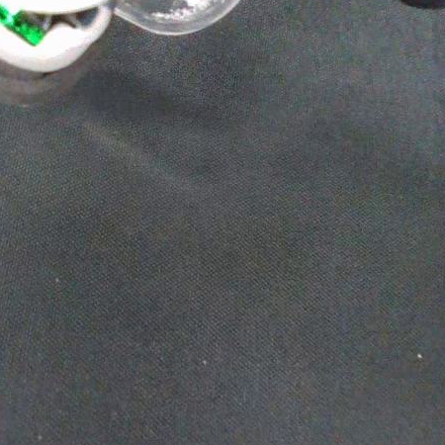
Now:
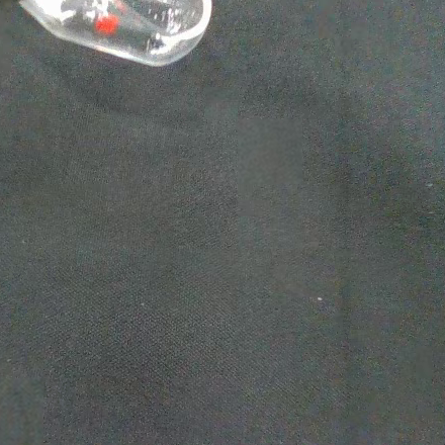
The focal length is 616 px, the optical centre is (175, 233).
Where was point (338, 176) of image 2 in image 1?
[437, 197]
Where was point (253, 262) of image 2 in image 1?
[336, 306]
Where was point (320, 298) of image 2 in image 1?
[417, 354]
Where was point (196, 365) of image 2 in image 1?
[268, 440]
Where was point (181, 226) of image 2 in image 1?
[248, 258]
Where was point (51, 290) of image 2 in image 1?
[89, 341]
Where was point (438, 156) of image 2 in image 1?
out of view
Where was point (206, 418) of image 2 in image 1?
out of view
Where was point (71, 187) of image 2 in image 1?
[113, 207]
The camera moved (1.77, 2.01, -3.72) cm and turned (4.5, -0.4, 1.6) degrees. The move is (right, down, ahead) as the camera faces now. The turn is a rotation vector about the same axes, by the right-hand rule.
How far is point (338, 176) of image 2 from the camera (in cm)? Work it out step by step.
Same point in image 1: (437, 197)
Lens distortion: small
Without the rotation = (437, 197) rotated by (-4.5, 0.4, -1.6) degrees = (441, 238)
Parallax in x = 441 - 338 = 103 px
Pixels from centre = 441 - 175 = 266 px
Depth = (focal length · move right - pixels from centre · move ahead) / parallax = (616 · 1.77 - 266 · (-3.72)) / 103 = (1090.32 - (-989.52)) / 103 = 2079.84 / 103 = 20.2 cm
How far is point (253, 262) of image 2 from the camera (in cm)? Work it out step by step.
Same point in image 1: (336, 306)
Lens distortion: small
Without the rotation = (336, 306) rotated by (-4.5, 0.4, -1.6) degrees = (345, 351)
Parallax in x = 345 - 253 = 92 px
Pixels from centre = 345 - 175 = 170 px
Depth = (focal length · move right - pixels from centre · move ahead) / parallax = (616 · 1.77 - 170 · (-3.72)) / 92 = (1090.32 - (-632.4)) / 92 = 1722.72 / 92 = 18.7 cm
